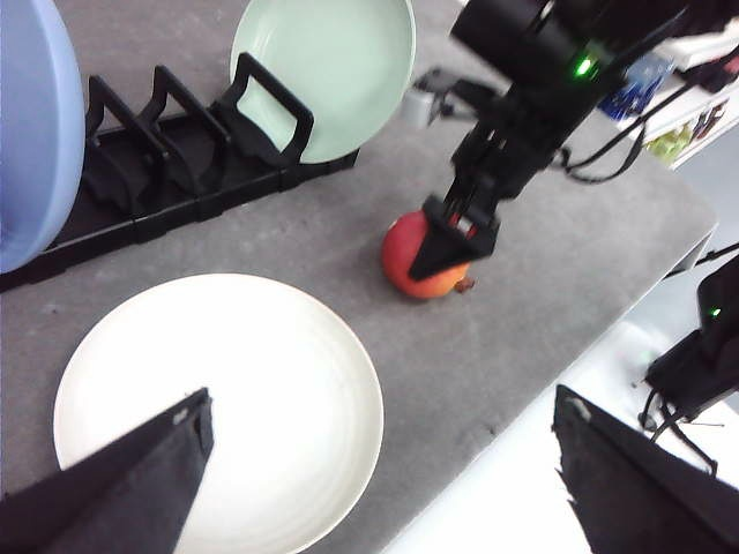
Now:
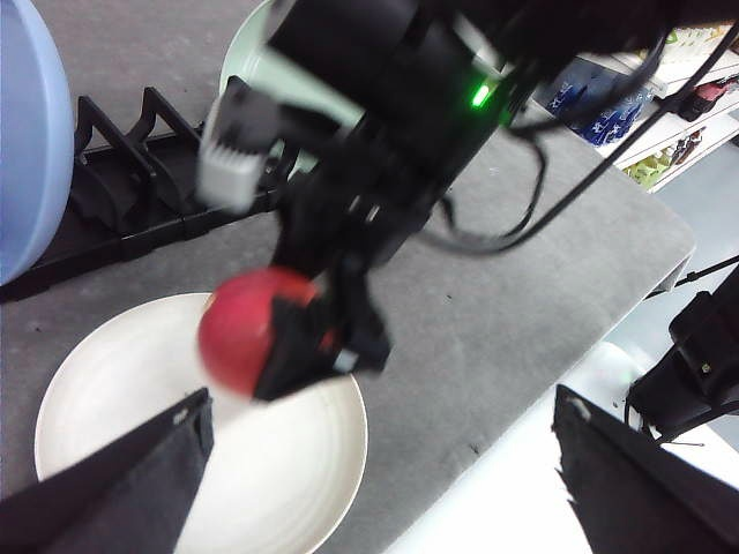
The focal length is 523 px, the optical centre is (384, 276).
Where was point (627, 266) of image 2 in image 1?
[647, 244]
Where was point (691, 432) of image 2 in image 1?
[710, 411]
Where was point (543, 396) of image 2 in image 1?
[559, 377]
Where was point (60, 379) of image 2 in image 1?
[78, 360]
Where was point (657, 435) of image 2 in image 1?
[676, 415]
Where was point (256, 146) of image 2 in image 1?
moved
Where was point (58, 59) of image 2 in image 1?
[66, 37]
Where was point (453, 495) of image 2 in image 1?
[469, 475]
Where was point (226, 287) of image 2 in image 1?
moved
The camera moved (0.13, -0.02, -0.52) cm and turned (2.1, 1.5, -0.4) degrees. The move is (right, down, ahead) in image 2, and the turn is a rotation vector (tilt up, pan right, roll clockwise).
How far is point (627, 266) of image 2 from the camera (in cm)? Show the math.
Same point in image 1: (647, 244)
Lens distortion: small
Corrected for the turn = (647, 244) rotated by (-2.1, -1.5, 0.4) degrees = (630, 265)
Parallax in x = 630 - 627 = 3 px, too small to triangulate
Estimated depth ≈ 70.1 cm
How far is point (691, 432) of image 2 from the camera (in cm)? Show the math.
Same point in image 1: (710, 411)
Lens distortion: small
Corrected for the turn = (710, 411) rotated by (-2.1, -1.5, 0.4) degrees = (693, 432)
Parallax in x = 693 - 691 = 2 px, too small to triangulate
Estimated depth ≈ 52.5 cm
